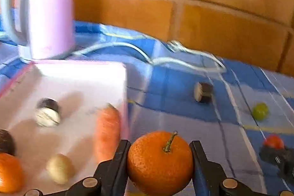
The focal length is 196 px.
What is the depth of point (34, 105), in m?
0.251
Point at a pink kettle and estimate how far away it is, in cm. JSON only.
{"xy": [45, 5], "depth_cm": 32.0}
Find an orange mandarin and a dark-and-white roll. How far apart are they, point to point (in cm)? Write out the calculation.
Orange mandarin: pixel (159, 163), depth: about 9.4 cm
Dark-and-white roll: pixel (48, 112), depth: about 21.1 cm
Offset in the image plane: about 13.5 cm
Depth offset = 21.1 - 9.4 = 11.7 cm
Total distance = sqrt(offset in the image plane^2 + depth offset^2) = sqrt(13.5^2 + 11.7^2) = 17.9 cm
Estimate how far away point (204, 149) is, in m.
0.243
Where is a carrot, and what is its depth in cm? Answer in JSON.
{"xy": [107, 131], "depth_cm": 19.9}
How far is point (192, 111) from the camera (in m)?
0.317
